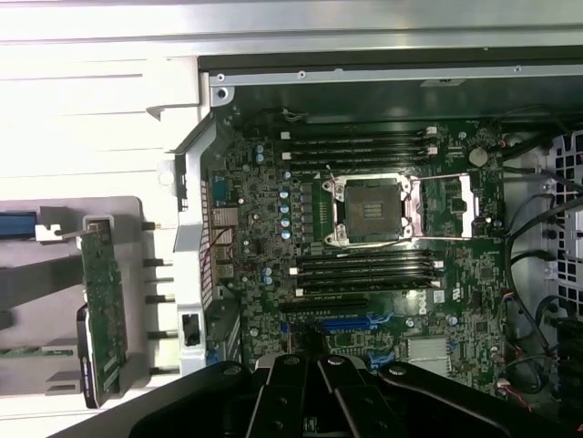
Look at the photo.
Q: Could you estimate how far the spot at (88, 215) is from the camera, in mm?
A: 379 millimeters.
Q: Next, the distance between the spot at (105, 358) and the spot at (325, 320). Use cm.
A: 21 centimeters.
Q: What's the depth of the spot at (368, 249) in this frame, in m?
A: 0.37 meters.
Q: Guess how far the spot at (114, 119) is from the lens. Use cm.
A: 38 centimeters.
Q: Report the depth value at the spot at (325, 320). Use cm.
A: 37 centimeters.
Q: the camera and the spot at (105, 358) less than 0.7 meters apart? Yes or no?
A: Yes.
